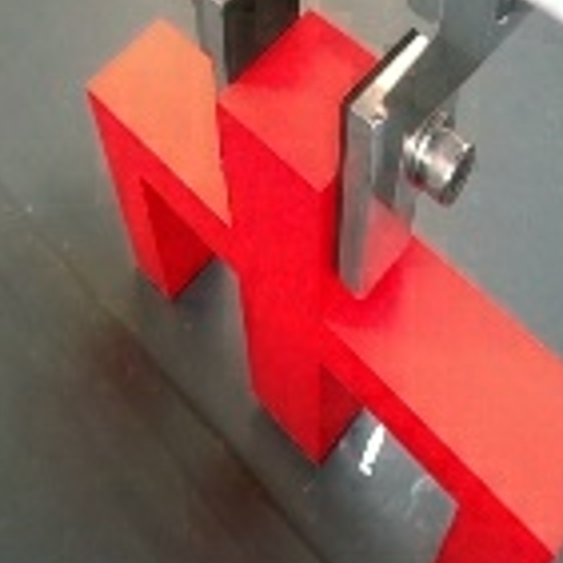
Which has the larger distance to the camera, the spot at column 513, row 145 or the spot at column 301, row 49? The spot at column 513, row 145
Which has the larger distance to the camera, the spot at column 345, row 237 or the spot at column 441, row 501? The spot at column 441, row 501
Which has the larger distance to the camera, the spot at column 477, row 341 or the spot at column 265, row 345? The spot at column 265, row 345
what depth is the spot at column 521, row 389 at 0.133 metres
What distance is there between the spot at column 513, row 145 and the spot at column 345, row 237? 0.172 metres
